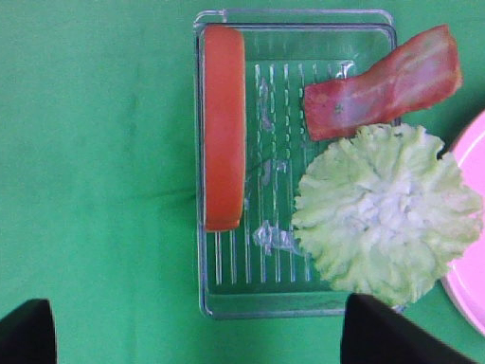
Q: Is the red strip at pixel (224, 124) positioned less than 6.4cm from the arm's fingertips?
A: Nope
